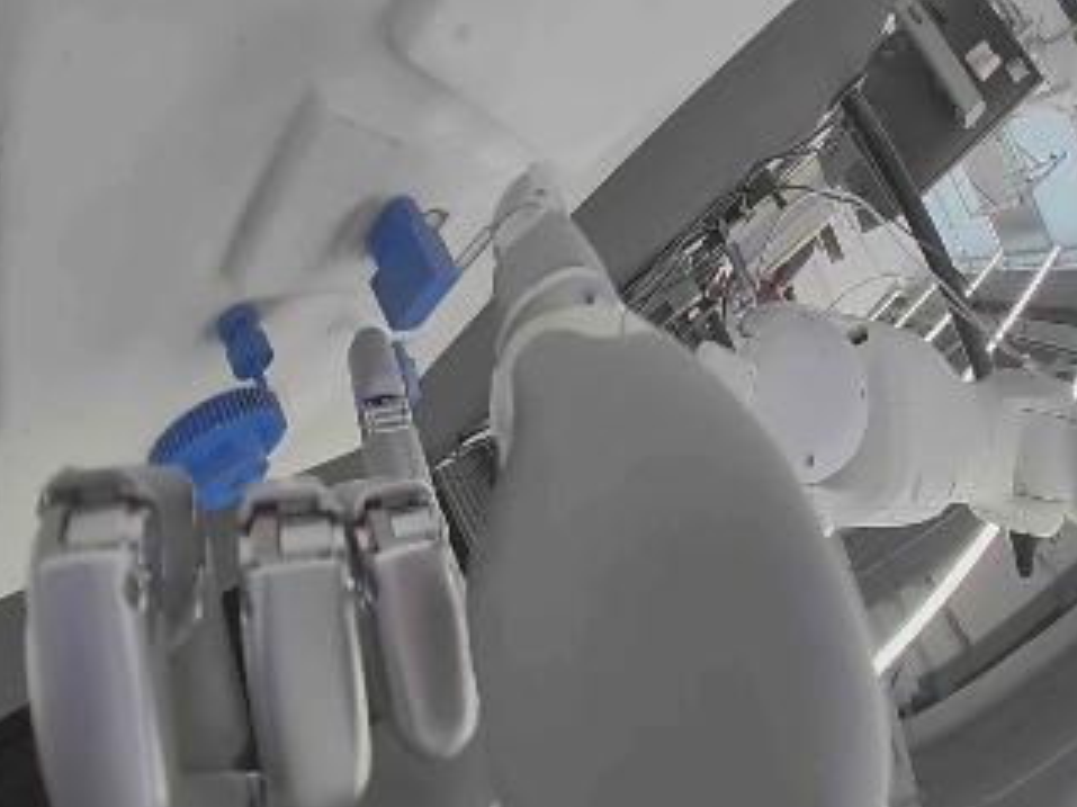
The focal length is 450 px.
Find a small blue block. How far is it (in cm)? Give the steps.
Pixel: (413, 278)
Edge pixels: (382, 217), (429, 311)
Apparent span = √((429 - 382)² + (311 - 217)²) = 105 px
True span ≈ 2.7 cm
Depth = focal length × true span / apparent span = 450 × 2.7 / 105 = 11.6 cm
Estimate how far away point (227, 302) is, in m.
0.120
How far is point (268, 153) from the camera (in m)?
0.090
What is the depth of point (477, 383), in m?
0.452
